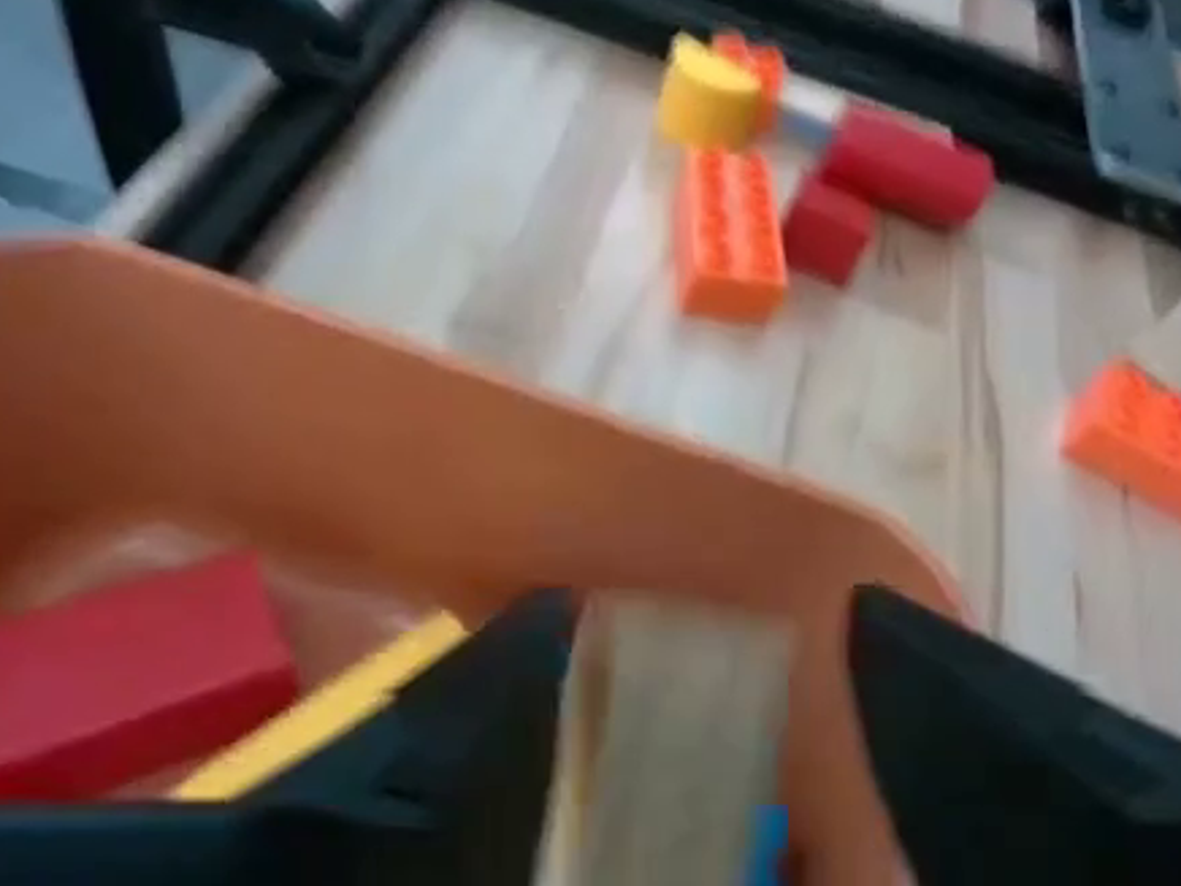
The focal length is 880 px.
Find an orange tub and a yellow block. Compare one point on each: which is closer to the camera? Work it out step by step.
Orange tub: at (47, 388), depth: about 16.9 cm
Yellow block: at (708, 101), depth: about 32.5 cm
Comparison: 16.9 < 32.5
Answer: orange tub
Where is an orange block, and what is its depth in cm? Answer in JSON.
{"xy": [1152, 443], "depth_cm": 28.1}
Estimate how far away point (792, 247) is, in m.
0.315
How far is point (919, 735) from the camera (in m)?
0.085
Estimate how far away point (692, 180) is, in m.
0.303
